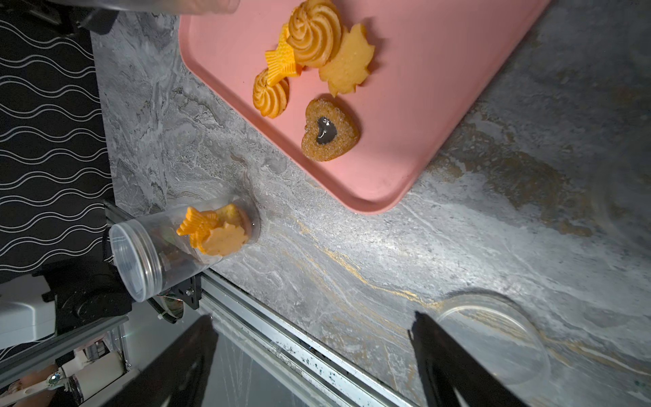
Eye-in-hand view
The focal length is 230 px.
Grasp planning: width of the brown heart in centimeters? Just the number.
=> 4.8
